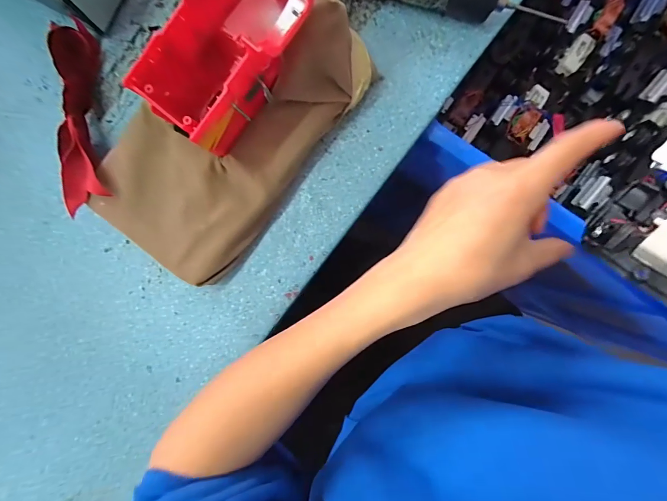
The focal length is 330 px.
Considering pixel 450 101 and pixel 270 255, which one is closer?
pixel 270 255

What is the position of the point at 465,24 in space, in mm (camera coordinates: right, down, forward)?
(115, -197, 294)

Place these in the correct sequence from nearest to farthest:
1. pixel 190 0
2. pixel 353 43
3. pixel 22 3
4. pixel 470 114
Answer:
pixel 190 0 → pixel 353 43 → pixel 22 3 → pixel 470 114

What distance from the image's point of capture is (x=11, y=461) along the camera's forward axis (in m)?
0.30

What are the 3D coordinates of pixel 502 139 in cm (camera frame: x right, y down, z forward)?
(23.3, -15.3, 46.3)

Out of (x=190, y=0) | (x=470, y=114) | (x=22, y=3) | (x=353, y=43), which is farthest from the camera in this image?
(x=470, y=114)

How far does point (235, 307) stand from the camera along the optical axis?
29.6 cm

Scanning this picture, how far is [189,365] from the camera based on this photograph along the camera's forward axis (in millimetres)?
294

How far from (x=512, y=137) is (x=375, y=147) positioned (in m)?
0.27

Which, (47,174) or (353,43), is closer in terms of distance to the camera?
(353,43)

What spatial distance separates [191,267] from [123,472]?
0.20 meters

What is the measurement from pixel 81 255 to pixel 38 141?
106 millimetres

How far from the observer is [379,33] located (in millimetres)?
296

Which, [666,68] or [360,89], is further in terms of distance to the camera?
[666,68]

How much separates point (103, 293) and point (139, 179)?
4.21 inches

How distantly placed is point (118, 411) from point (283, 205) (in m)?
0.23

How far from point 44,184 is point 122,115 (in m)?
0.09

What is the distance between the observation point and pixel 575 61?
18.63 inches

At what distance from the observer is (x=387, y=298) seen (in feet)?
0.62

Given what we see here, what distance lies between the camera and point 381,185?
297 mm

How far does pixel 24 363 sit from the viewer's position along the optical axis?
280 mm

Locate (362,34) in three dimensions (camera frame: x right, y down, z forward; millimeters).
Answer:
(25, -189, 295)

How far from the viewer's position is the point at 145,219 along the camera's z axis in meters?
0.27
